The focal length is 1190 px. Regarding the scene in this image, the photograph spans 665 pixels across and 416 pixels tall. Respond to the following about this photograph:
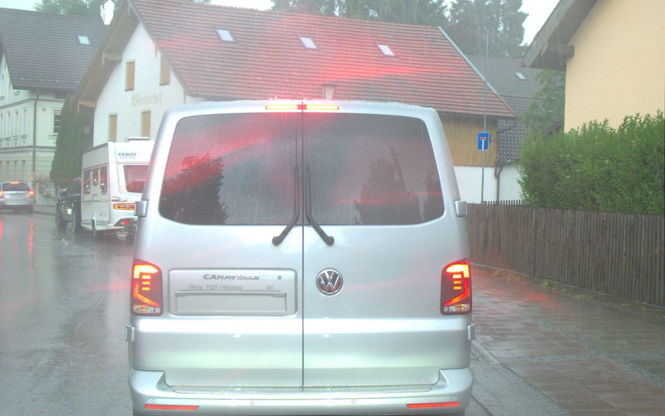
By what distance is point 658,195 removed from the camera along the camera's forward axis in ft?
44.6

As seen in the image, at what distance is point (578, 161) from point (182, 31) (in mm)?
35094

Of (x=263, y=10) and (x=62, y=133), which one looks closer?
(x=263, y=10)

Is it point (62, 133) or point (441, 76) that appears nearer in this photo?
point (441, 76)

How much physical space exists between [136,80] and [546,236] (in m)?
38.6

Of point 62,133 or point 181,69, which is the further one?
point 62,133

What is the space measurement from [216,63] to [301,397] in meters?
42.5

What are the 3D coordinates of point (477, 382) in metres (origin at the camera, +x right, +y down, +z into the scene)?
(0.73, 0.89, 5.93)

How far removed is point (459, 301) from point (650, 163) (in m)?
8.44

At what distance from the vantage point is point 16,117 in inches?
3041

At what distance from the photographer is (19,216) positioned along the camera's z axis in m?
52.5

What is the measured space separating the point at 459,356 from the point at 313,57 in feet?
148

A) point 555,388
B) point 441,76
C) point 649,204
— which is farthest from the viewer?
point 441,76

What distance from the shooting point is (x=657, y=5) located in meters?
20.7

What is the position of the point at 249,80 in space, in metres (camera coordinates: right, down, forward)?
(-3.21, -4.88, 47.20)

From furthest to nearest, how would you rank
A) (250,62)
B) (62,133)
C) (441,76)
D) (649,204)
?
(62,133)
(441,76)
(250,62)
(649,204)

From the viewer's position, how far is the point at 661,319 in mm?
12816

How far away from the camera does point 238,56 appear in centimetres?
4890

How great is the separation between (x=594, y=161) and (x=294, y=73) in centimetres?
3393

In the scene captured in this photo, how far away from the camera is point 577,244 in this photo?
15.9 metres

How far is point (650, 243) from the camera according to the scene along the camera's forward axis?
13560 mm

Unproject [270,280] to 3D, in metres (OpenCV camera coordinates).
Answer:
(-0.30, 0.38, 6.00)

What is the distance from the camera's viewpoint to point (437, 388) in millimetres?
5897
